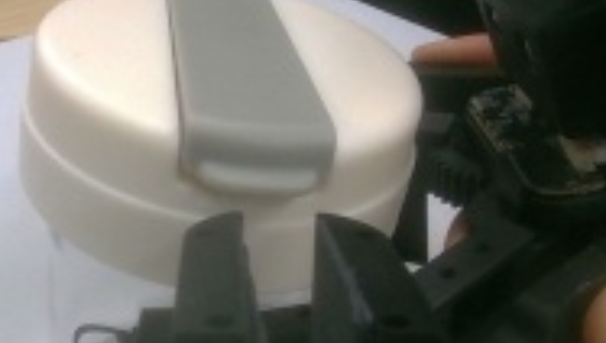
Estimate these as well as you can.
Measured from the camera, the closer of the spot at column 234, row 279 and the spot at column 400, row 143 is the spot at column 234, row 279.
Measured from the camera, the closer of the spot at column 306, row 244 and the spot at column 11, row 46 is the spot at column 306, row 244.
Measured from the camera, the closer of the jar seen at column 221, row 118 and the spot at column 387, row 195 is the jar seen at column 221, row 118.
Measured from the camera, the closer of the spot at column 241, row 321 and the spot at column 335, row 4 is the spot at column 241, row 321.
